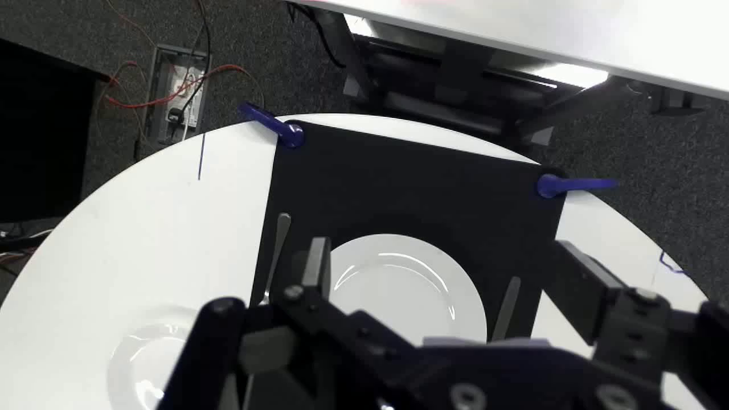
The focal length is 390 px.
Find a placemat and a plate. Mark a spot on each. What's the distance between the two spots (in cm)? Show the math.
Placemat: pixel (363, 184), depth ≈ 51.4 cm
Plate: pixel (398, 279), depth ≈ 50.6 cm
Gap across the image ≈ 13.3 cm
Depth gap = 51.4 − 50.6 = 0.8 cm
Distance = √(gap across the image² + depth gap²) = √(13.3² + 0.8²) = 13.3 cm
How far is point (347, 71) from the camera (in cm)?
125.6
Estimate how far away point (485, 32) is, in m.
0.462
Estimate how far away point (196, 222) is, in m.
0.551
